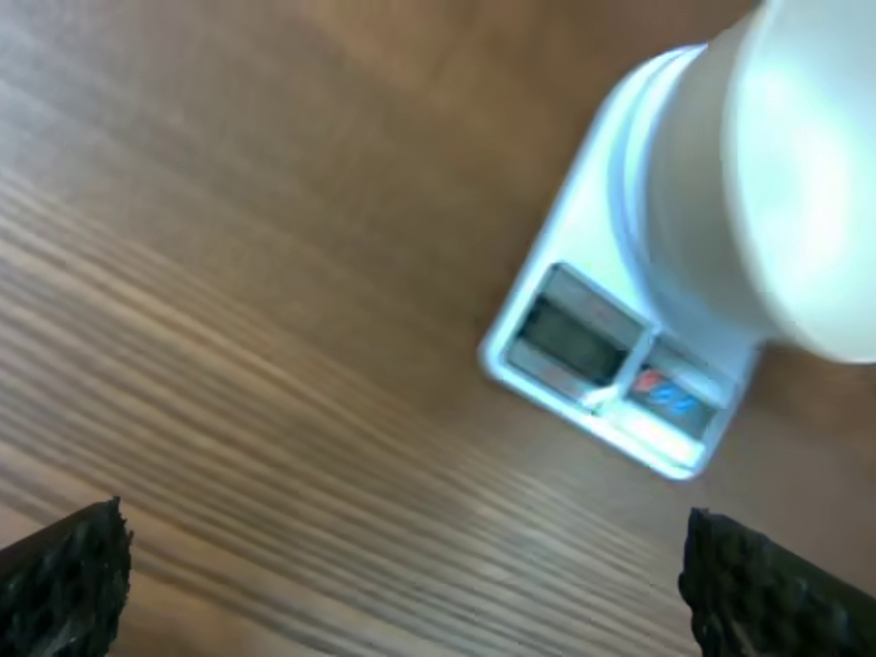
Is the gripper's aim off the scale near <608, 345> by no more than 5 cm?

no

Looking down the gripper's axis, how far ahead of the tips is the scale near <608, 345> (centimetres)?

About 19.4 cm, forward only.

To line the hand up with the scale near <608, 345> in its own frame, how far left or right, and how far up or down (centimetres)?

Shift 9.6 cm to the right and 6.6 cm down.

